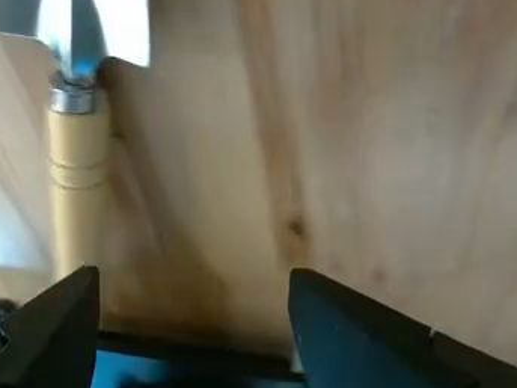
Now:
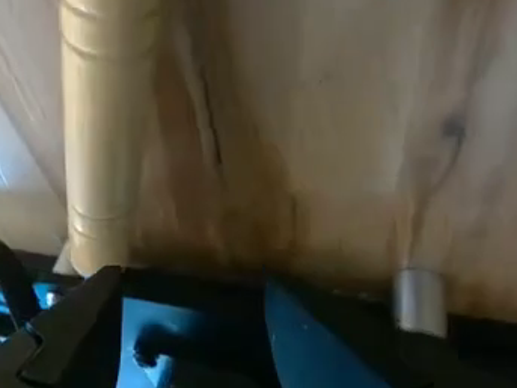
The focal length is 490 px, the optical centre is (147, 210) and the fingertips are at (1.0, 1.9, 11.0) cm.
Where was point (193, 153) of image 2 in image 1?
[144, 240]
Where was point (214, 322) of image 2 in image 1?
[180, 372]
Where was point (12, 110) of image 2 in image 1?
[24, 214]
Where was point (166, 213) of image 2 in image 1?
[132, 283]
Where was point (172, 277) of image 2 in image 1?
[141, 338]
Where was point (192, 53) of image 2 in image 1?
[135, 177]
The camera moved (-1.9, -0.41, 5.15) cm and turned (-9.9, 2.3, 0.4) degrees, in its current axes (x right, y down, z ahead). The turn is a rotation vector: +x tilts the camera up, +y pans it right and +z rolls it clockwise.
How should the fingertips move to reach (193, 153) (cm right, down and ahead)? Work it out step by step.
In image 1: (144, 240)
Lens distortion: small
Without the rotation = (144, 240) rotated by (9.9, -2.3, -0.4) degrees = (124, 155)
Disparity in x = 124 - 193 = -69 px
Pixels from centre = 124 - 147 = -23 px
Depth = (focal length * move right - pixels from centre * move ahead) / disparity = (490 * (-1.9) - (-23) * 5.15) / (-69) = (-931 - (-118.45)) / (-69) = -812.55 / (-69) = 11.8 cm
Right of the camera = (x - centre x) * depth / focal length = (193 - 147) * 11.8 / 490 = 1.1 cm
Down from the camera = (y - centre y) * depth / focal length = (153 - 210) * 11.8 / 490 = -1.4 cm
From the fingertips = (right, down, depth) - fingertips = (1.1, -1.4, 11.8) - (1.0, 1.9, 11.0) = (0.1, -3.3, 0.8) cm
Would closing now pinch that exact spot? no
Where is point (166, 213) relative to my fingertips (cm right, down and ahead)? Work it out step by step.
In image 1: (132, 283)
Lens distortion: small
Without the rotation = (132, 283) rotated by (9.9, -2.3, -0.4) degrees = (113, 198)
Disparity in x = 113 - 166 = -53 px
Pixels from centre = 113 - 147 = -34 px
Depth = (focal length * move right - pixels from centre * move ahead) / disparity = (490 * (-1.9) - (-34) * 5.15) / (-53) = (-931 - (-175.1)) / (-53) = -755.9 / (-53) = 14.3 cm
Right of the camera = (x - centre x) * depth / focal length = (166 - 147) * 14.3 / 490 = 0.6 cm
Down from the camera = (y - centre y) * depth / focal length = (213 - 210) * 14.3 / 490 = 0.1 cm
From the fingertips = (right, down, depth) - fingertips = (0.6, 0.1, 14.3) - (1.0, 1.9, 11.0) = (-0.4, -1.8, 3.3) cm
Would closing now pinch that exact spot? no
